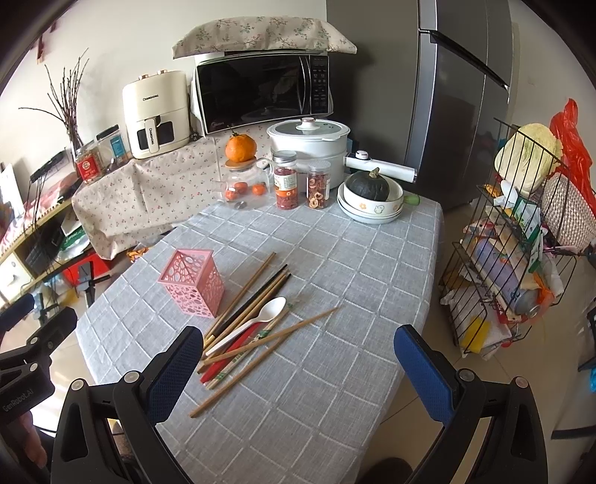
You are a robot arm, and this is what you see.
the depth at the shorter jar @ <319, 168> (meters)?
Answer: Looks like 0.505 m.
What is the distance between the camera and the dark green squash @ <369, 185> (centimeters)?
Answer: Its depth is about 47.8 cm.
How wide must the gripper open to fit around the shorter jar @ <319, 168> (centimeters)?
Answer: Somewhere near 5.5 cm.
